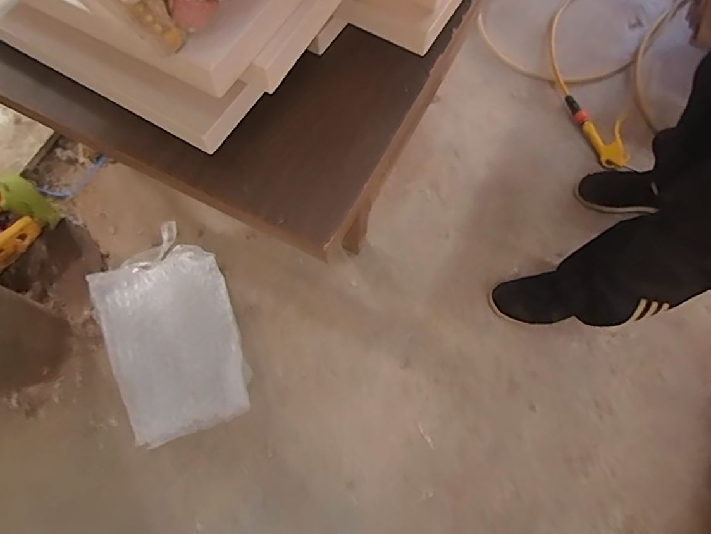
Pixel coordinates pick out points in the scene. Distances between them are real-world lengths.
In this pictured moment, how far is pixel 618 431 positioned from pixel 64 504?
1.003 m

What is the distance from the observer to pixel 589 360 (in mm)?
935

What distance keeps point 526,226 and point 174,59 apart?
3.059 ft

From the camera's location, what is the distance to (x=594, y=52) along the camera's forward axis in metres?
1.241

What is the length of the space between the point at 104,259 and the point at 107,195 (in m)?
0.135

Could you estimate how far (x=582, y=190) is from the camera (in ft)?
3.421

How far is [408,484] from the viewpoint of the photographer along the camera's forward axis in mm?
859

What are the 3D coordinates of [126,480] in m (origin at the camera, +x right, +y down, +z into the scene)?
(-0.409, 0.381, 0.861)

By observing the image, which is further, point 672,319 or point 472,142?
point 472,142

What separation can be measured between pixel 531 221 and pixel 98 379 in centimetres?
91.6

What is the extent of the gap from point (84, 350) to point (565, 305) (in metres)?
0.911

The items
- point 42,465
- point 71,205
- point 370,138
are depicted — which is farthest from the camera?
point 71,205

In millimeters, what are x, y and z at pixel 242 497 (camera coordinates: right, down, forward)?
(-200, 408, 855)

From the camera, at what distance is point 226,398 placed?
86.2 centimetres

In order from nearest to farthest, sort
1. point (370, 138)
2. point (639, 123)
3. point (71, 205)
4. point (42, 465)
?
point (370, 138) → point (42, 465) → point (71, 205) → point (639, 123)

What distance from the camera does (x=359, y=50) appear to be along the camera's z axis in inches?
12.84

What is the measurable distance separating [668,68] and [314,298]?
3.369 ft

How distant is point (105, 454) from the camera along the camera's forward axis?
0.869m

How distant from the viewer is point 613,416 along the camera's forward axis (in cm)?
91.0

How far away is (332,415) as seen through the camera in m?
0.916

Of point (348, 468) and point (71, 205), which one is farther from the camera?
point (71, 205)

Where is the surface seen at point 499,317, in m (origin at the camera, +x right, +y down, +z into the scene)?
(0.287, 0.101, 0.962)
